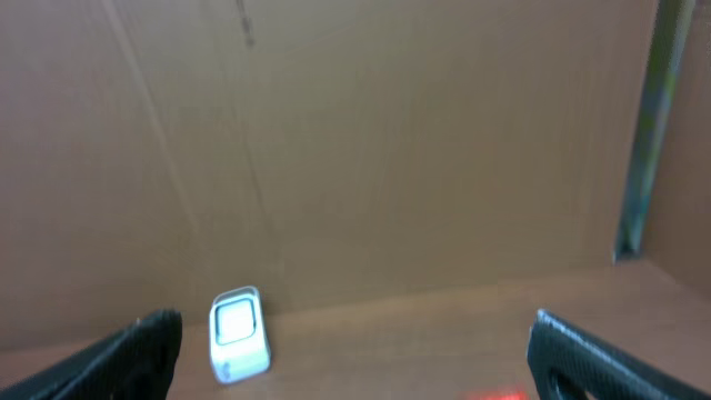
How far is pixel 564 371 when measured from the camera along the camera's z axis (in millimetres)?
79

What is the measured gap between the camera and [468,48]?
0.555 m

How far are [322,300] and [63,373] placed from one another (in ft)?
2.353

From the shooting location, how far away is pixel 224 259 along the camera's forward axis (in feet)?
2.331

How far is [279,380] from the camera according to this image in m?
0.605

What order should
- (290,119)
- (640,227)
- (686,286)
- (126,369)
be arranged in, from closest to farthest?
(126,369), (290,119), (686,286), (640,227)

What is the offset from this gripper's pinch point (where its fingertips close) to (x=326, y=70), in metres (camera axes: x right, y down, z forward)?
(-0.041, -0.235, 0.470)

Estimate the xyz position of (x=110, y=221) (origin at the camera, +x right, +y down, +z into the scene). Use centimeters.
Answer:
(-45.5, 4.4, 67.4)

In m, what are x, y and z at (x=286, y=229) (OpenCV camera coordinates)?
(-0.126, 0.059, 0.685)

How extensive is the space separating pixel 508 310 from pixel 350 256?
12.19 inches

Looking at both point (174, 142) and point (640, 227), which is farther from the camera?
point (640, 227)

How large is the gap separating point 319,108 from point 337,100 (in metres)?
0.032

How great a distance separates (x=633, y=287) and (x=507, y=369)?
0.318 meters

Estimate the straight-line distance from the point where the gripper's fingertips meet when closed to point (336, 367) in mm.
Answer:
576

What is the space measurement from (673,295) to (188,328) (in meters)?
0.934

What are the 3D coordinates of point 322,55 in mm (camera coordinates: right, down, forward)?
(-46, -221, 555)

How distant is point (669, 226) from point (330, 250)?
0.629m

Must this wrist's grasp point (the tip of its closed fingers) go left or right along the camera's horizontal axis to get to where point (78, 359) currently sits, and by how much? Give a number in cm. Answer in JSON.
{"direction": "left", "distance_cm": 5.0}

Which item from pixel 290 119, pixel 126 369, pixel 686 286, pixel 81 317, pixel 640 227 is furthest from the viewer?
pixel 81 317

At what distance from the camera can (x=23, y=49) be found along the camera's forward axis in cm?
54.7

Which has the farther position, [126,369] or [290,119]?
[290,119]

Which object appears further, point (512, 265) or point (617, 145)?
point (512, 265)

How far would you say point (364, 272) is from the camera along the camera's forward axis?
727 mm

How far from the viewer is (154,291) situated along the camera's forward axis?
0.740m

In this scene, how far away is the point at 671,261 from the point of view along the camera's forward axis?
664 millimetres

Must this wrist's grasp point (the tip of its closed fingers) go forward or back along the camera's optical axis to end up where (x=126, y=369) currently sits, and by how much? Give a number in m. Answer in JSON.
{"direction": "back", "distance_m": 0.022}

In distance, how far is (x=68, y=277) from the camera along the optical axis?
72.3cm
